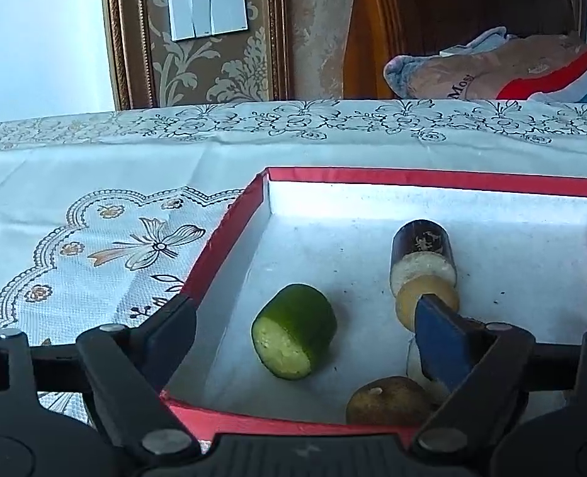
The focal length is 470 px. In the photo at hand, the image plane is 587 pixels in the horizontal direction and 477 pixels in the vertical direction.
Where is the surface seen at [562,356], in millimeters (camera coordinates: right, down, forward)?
(56, 26, 86)

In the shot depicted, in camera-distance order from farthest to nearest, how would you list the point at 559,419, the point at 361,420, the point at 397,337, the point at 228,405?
the point at 397,337 → the point at 228,405 → the point at 361,420 → the point at 559,419

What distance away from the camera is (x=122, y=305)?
0.824ft

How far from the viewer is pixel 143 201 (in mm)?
360

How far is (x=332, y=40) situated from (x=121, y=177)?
931 millimetres

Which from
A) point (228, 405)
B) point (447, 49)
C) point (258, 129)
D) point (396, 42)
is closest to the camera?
point (228, 405)

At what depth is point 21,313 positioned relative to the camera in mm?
243

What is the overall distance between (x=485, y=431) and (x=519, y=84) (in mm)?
1116

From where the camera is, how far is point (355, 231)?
1.006 feet

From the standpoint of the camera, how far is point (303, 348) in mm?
190

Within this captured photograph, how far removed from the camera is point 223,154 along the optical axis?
1.412 ft

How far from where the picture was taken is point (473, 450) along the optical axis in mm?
61

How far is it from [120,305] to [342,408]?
0.14 m

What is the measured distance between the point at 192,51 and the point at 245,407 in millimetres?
825

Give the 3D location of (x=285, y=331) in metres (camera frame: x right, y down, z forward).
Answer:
(-0.003, 0.038, 0.191)

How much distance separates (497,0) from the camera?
4.881ft

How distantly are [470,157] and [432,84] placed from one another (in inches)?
27.10

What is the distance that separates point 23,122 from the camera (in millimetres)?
580

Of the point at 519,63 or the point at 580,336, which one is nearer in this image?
the point at 580,336

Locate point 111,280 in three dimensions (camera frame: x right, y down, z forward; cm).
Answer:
(-11.0, 2.7, 27.2)

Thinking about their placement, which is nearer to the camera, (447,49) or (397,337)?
(397,337)

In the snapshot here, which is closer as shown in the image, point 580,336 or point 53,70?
point 580,336

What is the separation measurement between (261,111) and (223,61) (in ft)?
1.46
